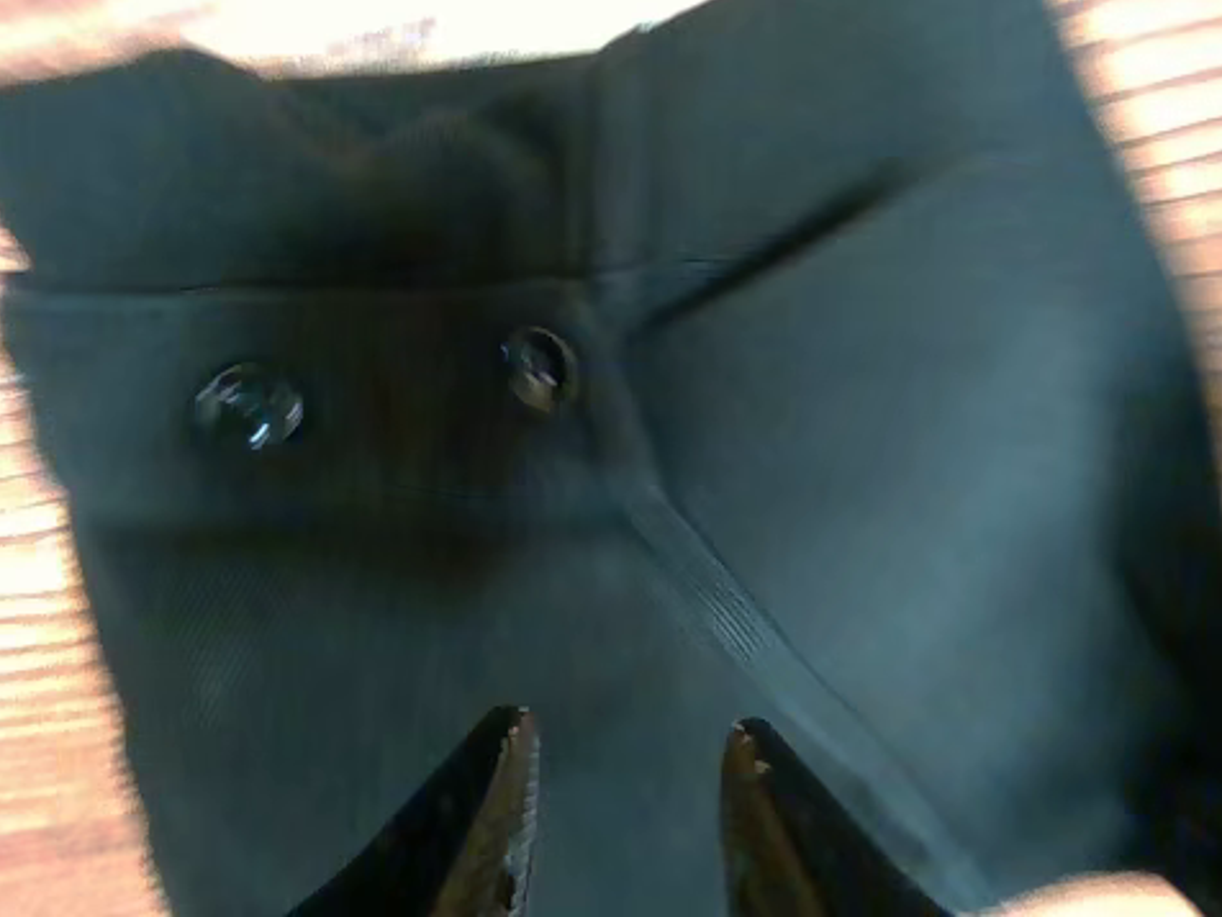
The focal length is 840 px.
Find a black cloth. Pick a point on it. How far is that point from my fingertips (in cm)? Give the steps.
Where the fingertips would meet: at (626, 752), depth ≈ 9.5 cm
Black cloth: at (851, 527), depth ≈ 18.4 cm
Ahead = object depth − fingertip depth = 18.4 − 9.5 = 8.9 cm
Right of the fingertips ≈ 4.9 cm
Down from the fingertips ≈ -1.8 cm
Distance = √(ahead² + right² + down²) = √(8.9² + 4.9² + (-1.8)²) = 10.3 cm
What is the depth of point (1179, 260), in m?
0.18
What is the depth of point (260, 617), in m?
0.17
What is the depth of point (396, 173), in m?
0.15
